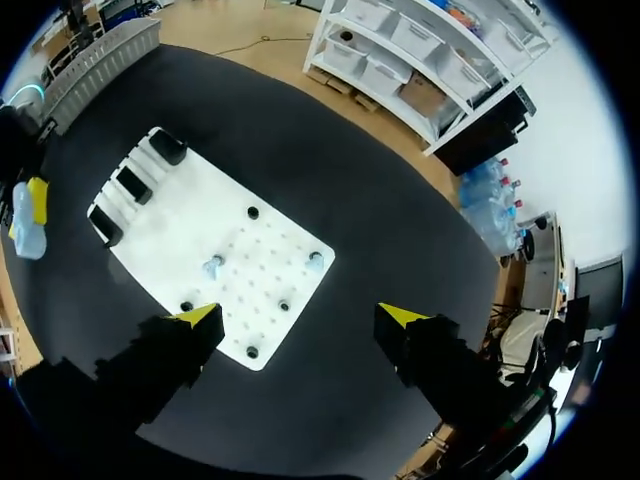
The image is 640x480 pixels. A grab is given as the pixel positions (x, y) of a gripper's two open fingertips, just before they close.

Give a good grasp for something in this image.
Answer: [[157, 166], [183, 138]]

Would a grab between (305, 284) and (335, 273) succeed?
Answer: No

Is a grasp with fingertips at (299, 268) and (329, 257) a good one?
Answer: Yes

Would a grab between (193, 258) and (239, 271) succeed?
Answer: Yes

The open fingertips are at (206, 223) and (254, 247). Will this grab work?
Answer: No

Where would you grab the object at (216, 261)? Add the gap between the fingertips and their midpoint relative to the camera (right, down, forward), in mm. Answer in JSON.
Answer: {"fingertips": [[199, 262], [231, 270]], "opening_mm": 33, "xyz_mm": [-89, 32, 190]}

